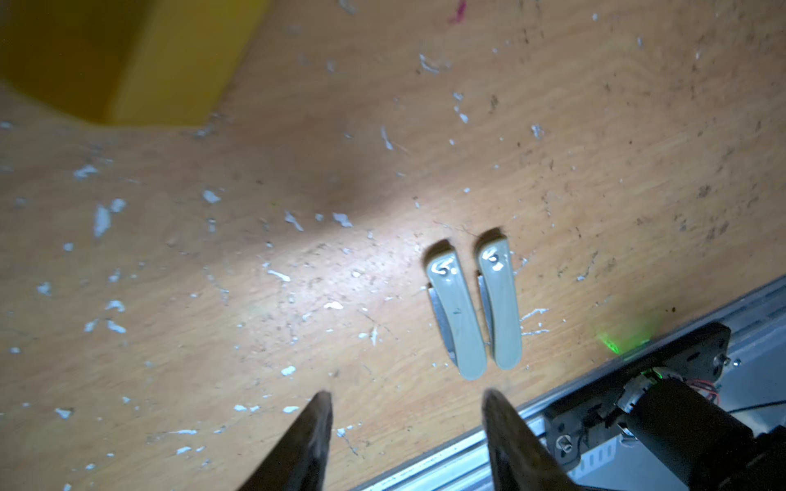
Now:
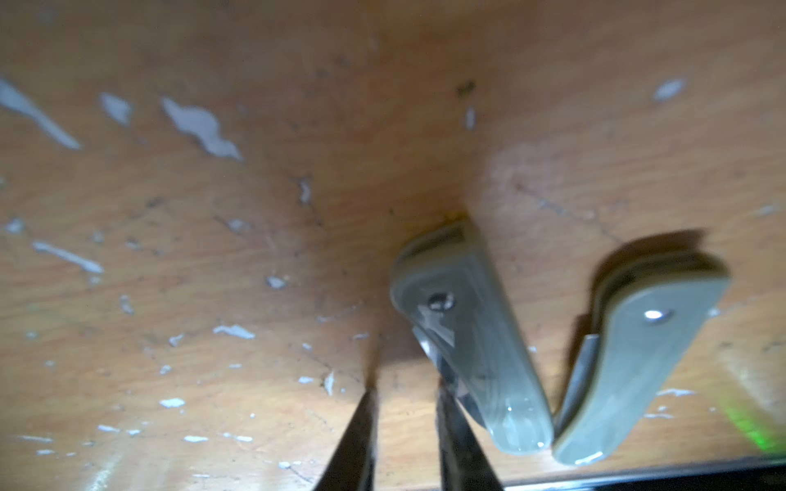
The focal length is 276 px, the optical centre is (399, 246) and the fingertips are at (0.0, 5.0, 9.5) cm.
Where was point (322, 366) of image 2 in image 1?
[371, 322]
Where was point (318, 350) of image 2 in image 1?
[369, 311]
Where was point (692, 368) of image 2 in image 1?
[537, 292]
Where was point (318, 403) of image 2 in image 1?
[367, 354]
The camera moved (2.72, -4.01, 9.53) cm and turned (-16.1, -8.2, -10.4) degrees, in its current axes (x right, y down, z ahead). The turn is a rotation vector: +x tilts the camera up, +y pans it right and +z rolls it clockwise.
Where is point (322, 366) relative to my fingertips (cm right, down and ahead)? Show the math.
Match in image 1: (371, 322)
Lens distortion: small
Without the rotation = (371, 322) rotated by (16.1, 8.2, 10.4) degrees = (405, 240)
Disparity in y = 240 − 366 = -126 px
Pixels from centre = 240 − 246 = -6 px
Depth = (focal length × move down − pixels from centre × move ahead) / disparity = (276 × (-4.01) − (-6) × 9.53) / (-126) = (-1106.76 − (-57.18)) / (-126) = -1049.58 / (-126) = 8.3 cm
Right of the camera ≈ -2.3 cm
Down from the camera ≈ 3.4 cm
Offset = (right, down, depth) − fingertips = (-2.3, 3.4, 8.3) − (0.0, 5.0, 9.5) = (-2.3, -1.6, -1.2) cm
Between the fingers? no
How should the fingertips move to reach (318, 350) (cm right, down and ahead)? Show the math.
Match in image 1: (369, 311)
Lens distortion: small
Without the rotation = (369, 311) rotated by (16.1, 8.2, 10.4) degrees = (405, 230)
Disparity in y = 230 − 350 = -120 px
Pixels from centre = 230 − 246 = -16 px
Depth = (focal length × move down − pixels from centre × move ahead) / disparity = (276 × (-4.01) − (-16) × 9.53) / (-120) = (-1106.76 − (-152.48)) / (-120) = -954.28 / (-120) = 8.0 cm
Right of the camera ≈ -2.3 cm
Down from the camera ≈ 2.8 cm
Offset = (right, down, depth) − fingertips = (-2.3, 2.8, 8.0) − (0.0, 5.0, 9.5) = (-2.3, -2.2, -1.5) cm
Between the fingers? no
